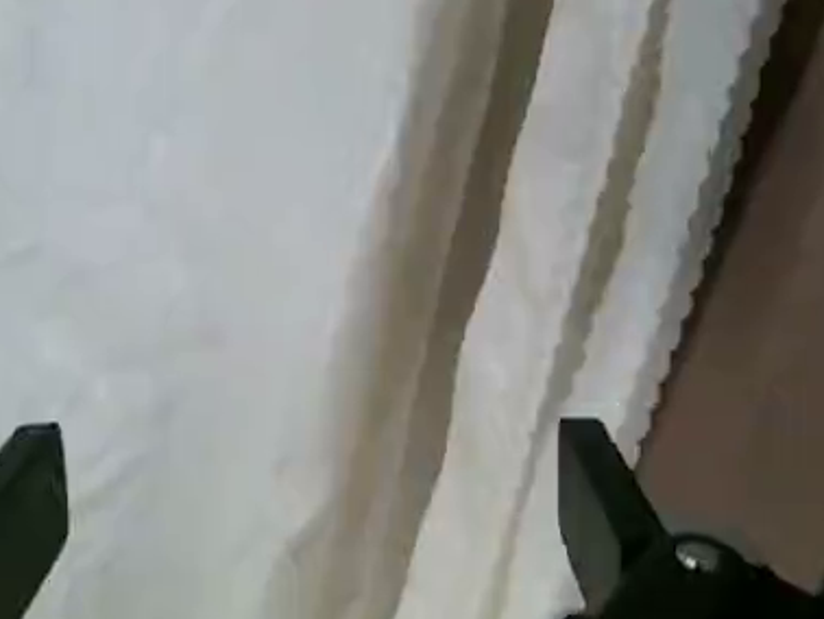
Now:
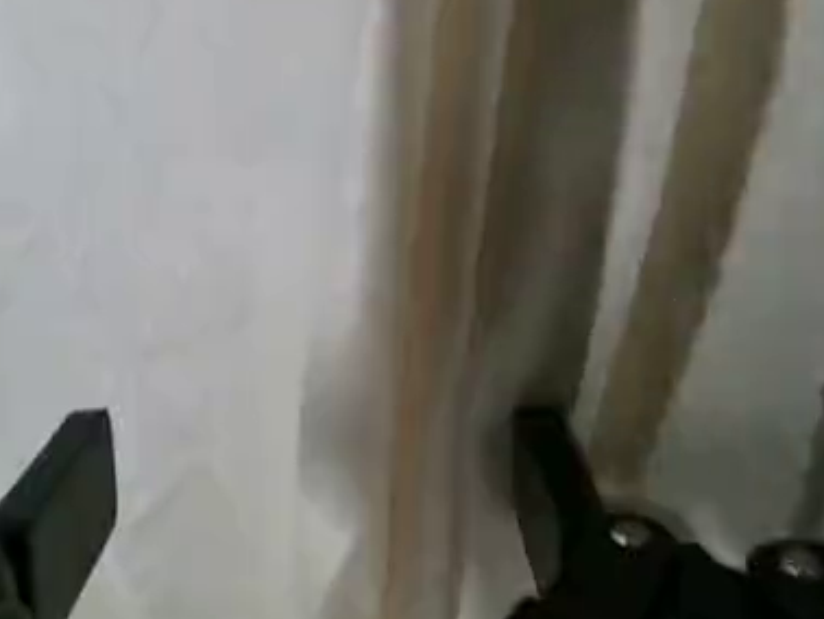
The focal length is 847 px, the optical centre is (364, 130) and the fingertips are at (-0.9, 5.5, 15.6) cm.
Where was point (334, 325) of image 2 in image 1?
[312, 359]
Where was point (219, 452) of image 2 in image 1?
[173, 442]
